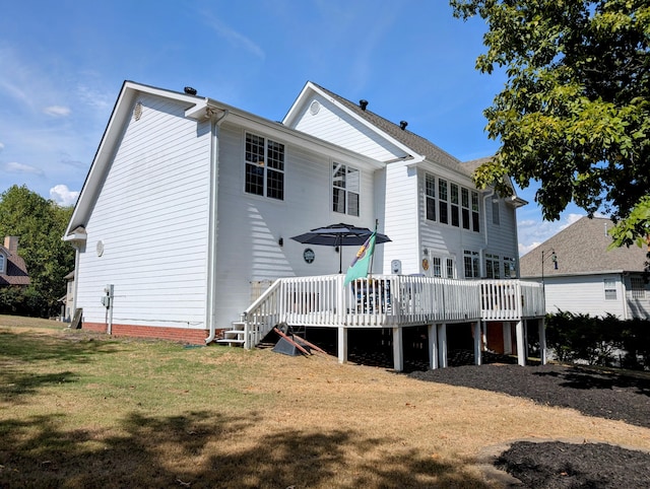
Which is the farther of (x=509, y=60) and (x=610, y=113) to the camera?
(x=509, y=60)

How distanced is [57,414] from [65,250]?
45.6m

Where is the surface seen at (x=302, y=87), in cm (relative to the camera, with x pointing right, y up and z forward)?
(-98, 673, 1950)

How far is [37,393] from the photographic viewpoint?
236 inches

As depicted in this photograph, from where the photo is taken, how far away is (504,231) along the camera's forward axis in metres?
21.8

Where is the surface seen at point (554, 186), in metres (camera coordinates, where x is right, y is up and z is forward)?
(4.13, 1.05, 8.21)

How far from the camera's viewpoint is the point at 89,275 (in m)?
16.7

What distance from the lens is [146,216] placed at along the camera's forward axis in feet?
46.0

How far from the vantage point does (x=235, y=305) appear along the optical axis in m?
11.8

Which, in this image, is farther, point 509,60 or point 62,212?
point 62,212

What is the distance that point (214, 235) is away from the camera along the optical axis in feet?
37.4

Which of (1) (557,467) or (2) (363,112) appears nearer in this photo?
(1) (557,467)

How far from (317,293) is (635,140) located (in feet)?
22.0

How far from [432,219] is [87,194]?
41.7 feet

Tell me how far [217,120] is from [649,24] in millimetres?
9089

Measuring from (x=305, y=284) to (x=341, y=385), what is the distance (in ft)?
10.6

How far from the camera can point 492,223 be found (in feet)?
68.2

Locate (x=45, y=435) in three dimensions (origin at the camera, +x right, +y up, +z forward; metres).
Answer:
(-2.63, -1.80, 4.27)

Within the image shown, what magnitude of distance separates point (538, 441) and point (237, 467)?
3195 millimetres

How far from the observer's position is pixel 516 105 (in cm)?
886

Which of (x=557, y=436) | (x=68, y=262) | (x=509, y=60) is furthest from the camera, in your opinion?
(x=68, y=262)

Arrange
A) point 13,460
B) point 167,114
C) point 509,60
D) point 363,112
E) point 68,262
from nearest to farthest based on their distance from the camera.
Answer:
point 13,460
point 509,60
point 167,114
point 363,112
point 68,262

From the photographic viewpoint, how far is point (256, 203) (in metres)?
12.6
